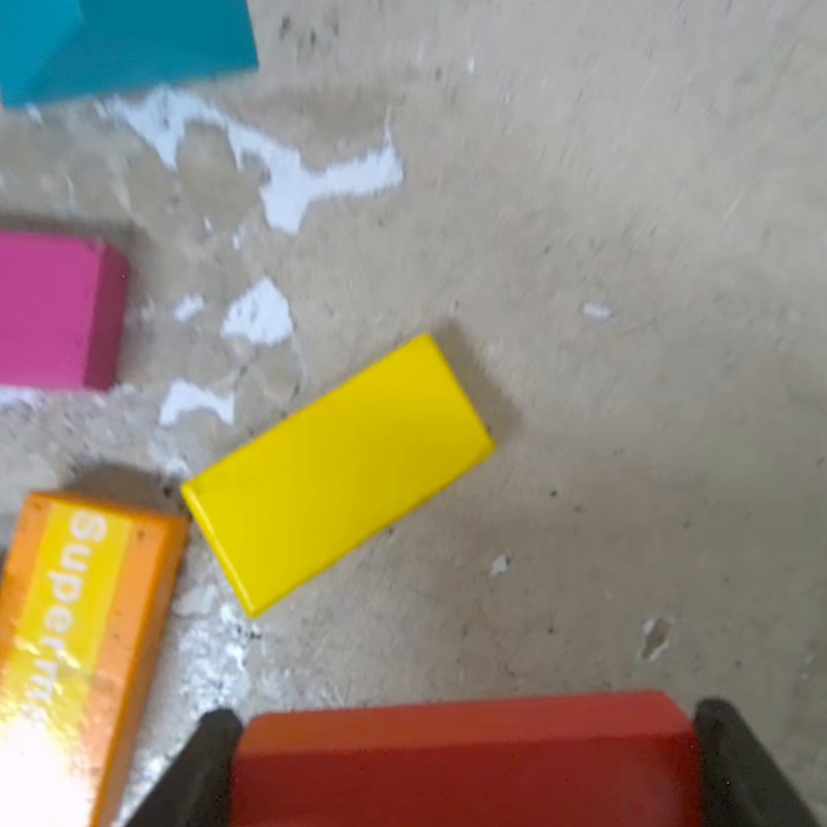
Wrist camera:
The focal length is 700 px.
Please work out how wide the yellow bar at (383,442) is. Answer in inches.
1.1 inches.
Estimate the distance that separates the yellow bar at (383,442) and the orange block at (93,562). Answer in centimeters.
5.9 centimeters.
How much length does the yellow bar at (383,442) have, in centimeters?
5.7 centimeters.
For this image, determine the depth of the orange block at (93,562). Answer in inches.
5.3 inches.
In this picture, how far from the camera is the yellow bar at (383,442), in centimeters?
14.3 centimeters.
